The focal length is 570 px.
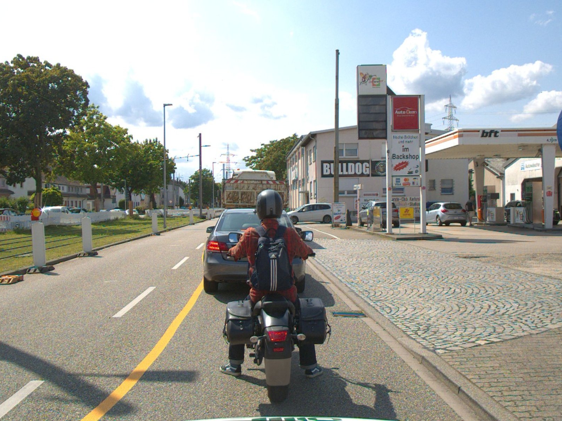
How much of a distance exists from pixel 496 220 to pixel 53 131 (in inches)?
1282

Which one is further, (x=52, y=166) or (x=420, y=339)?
(x=52, y=166)

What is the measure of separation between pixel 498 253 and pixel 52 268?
12.2 meters

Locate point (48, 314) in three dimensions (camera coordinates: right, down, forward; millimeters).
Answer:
(-3379, 1440, 8180)

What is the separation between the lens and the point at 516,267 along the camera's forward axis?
13.0 metres

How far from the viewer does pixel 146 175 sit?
7293 centimetres

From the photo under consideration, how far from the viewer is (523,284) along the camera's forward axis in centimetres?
1024

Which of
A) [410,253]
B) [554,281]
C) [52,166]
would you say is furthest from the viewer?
[52,166]

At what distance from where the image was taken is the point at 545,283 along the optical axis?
1023 centimetres

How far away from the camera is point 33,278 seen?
42.4 feet

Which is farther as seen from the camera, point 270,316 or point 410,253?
point 410,253

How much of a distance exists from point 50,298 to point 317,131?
41095mm

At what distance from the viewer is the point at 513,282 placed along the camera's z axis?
10.5 metres

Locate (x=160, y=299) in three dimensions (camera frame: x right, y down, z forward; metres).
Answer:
(-1.98, 1.40, 9.29)

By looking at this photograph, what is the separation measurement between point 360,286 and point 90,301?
16.1 feet

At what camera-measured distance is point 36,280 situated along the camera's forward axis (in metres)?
12.4

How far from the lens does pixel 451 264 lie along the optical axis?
45.3 feet

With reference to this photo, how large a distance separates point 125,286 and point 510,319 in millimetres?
7007

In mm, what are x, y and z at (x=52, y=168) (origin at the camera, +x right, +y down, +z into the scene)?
(-18720, -3256, 46048)

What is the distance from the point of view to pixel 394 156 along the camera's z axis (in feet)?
84.8

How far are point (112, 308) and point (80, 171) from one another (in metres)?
47.9

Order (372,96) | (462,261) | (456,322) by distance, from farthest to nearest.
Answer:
(372,96)
(462,261)
(456,322)

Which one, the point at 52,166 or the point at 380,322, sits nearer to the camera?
the point at 380,322
